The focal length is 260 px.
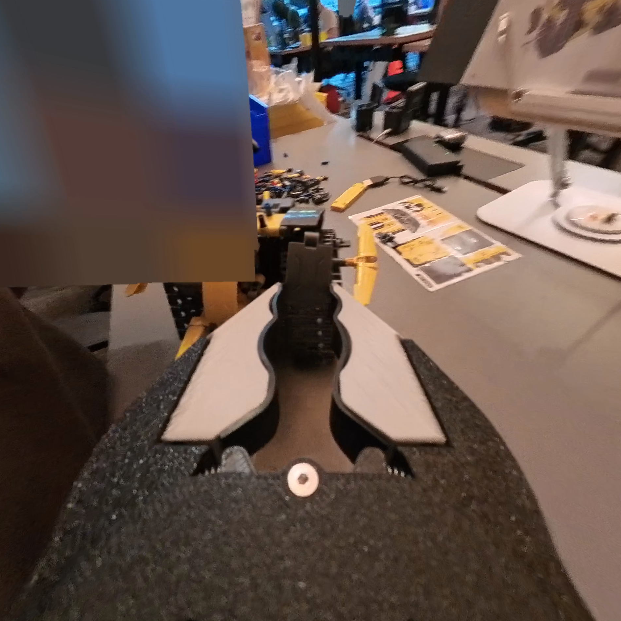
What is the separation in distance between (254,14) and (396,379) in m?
1.44

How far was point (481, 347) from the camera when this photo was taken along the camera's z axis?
0.24 metres

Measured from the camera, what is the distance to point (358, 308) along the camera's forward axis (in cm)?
11.2

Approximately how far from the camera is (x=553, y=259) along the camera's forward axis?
0.31 meters

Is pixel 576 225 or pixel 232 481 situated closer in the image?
pixel 232 481

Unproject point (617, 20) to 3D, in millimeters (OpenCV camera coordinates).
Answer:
(249, -235, 216)

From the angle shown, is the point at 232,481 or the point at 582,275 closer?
the point at 232,481

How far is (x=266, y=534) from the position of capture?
0.146ft

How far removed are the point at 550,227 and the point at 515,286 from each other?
130mm

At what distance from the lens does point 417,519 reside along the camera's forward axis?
0.05m

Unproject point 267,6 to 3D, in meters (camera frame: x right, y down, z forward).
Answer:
(-0.607, -4.295, 3.749)

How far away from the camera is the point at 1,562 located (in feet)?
0.42

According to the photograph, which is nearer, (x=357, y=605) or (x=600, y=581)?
(x=357, y=605)

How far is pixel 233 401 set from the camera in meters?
0.07

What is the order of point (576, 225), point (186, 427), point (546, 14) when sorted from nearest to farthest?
point (186, 427)
point (546, 14)
point (576, 225)

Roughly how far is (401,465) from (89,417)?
0.855 ft

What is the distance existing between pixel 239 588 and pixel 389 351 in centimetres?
6.8

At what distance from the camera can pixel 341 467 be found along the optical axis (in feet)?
0.62

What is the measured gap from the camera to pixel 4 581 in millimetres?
126

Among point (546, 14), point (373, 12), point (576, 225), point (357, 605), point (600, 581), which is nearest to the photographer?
point (357, 605)

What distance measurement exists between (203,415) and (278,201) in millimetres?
184

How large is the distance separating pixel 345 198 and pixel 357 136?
1.168ft

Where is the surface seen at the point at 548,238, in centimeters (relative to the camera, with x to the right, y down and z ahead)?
(29.2, -8.8, 32.6)
